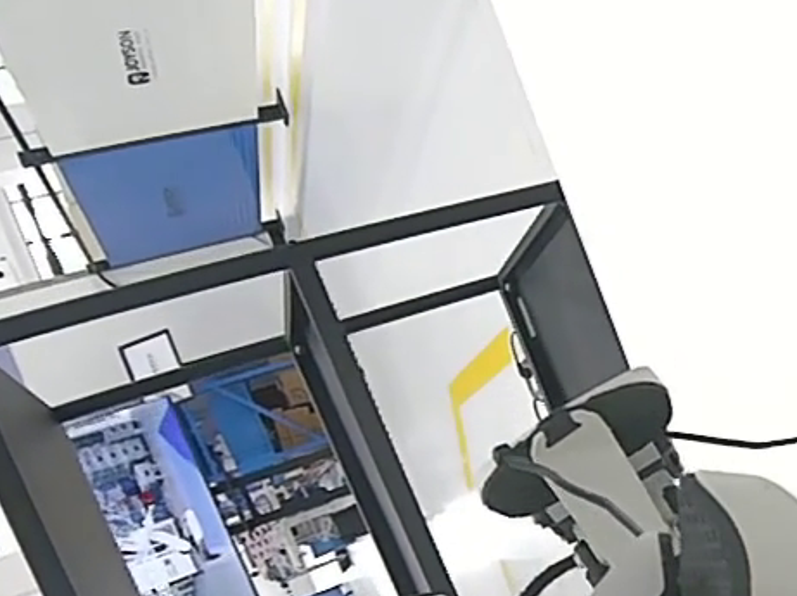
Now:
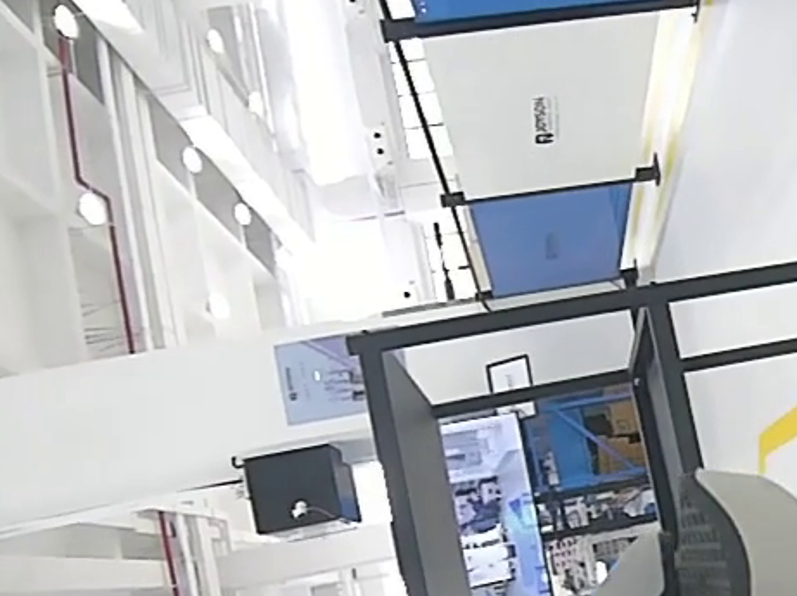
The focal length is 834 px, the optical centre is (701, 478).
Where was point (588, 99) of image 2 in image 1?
[185, 30]
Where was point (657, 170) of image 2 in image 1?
[283, 108]
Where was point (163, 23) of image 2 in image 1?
out of view
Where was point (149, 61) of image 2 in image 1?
out of view
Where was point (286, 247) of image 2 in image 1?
out of view
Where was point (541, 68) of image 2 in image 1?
out of view
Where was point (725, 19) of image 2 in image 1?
out of view
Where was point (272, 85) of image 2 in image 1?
out of view
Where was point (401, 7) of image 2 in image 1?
out of view
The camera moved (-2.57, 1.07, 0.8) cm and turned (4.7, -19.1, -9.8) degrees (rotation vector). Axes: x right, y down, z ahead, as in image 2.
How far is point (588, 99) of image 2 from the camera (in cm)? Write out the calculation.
In image 1: (185, 30)
Lens distortion: too large to triangulate
Estimated depth ≈ 393.1 cm
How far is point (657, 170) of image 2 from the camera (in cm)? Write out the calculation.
In image 1: (283, 108)
Lens distortion: too large to triangulate
Estimated depth ≈ 459.5 cm
